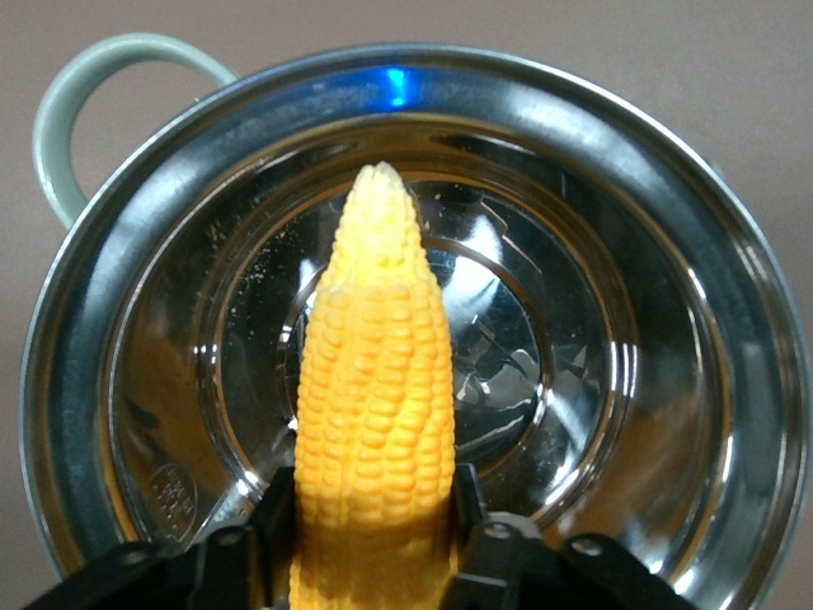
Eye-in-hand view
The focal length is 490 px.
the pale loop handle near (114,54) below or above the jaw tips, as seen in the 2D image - Above
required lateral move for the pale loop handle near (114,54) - Left
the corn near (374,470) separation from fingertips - 0.04 metres
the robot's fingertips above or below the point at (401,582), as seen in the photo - Above
